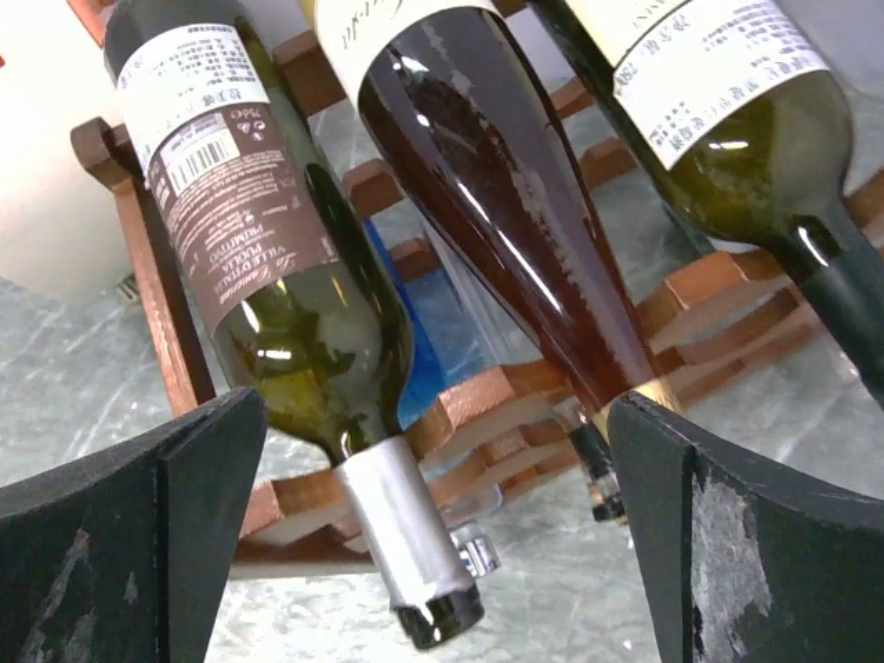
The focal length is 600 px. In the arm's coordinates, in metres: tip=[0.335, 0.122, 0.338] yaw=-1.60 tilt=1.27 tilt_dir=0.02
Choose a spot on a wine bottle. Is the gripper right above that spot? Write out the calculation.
Wine bottle: at (738, 138)
Going straight down, the gripper lands at: (523, 520)
Gap right in the image ≈ 0.100 m
Gap up in the image ≈ 0.106 m
Image right, in the arm's axes = (cos(yaw), sin(yaw)) = (cos(-1.60), sin(-1.60)) = (-0.029, -1.000)
Image up, in the arm's axes = (-sin(yaw), cos(yaw)) = (1.000, -0.029)
Move = gap right × image right + gap up × image up = 0.100 × (-0.029, -1.000) + 0.106 × (1.000, -0.029) = (0.103, -0.103) m
Goal = tip + move = (0.335, 0.122) + (0.103, -0.103) = (0.438, 0.019) m
Distance to move = √(0.103² + (-0.103)²) = 0.146 m
Lined up (within 0.02 m)? 0.146 ≥ 0.02, so no
